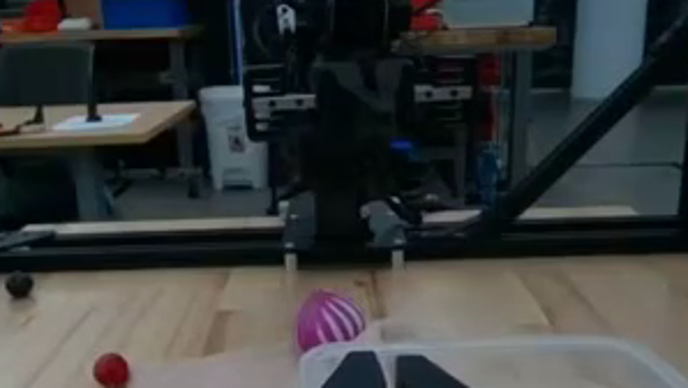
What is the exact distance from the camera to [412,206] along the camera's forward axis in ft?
2.63

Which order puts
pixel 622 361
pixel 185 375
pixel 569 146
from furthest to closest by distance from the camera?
1. pixel 569 146
2. pixel 185 375
3. pixel 622 361

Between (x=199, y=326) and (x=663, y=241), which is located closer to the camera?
(x=199, y=326)

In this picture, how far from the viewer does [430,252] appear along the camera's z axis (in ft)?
2.53

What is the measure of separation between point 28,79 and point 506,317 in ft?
8.77

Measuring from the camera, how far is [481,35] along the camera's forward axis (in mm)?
2392

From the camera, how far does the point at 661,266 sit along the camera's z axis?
755mm

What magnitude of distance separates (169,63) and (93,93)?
1881mm

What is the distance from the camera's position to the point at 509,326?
2.030ft

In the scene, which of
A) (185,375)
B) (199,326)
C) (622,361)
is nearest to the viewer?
(622,361)

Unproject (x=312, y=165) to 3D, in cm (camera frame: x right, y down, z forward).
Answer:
(-3.2, -2.7, 74.2)

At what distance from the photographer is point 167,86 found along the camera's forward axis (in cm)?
466.4

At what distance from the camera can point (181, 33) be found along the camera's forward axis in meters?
4.39

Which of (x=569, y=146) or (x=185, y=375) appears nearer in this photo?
(x=185, y=375)

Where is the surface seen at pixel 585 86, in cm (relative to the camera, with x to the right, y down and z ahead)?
(168.3, -73.8, 537.4)

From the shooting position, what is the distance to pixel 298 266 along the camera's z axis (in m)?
0.78

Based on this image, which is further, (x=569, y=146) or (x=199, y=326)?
(x=569, y=146)

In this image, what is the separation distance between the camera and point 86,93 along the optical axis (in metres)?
2.78

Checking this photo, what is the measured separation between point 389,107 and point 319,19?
11.2cm

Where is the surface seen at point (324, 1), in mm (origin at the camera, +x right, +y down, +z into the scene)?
(-17, -158, 639)

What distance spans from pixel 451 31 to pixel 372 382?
2.42 m

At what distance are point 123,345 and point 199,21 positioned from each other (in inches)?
177.78

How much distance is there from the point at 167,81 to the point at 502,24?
8.955 feet
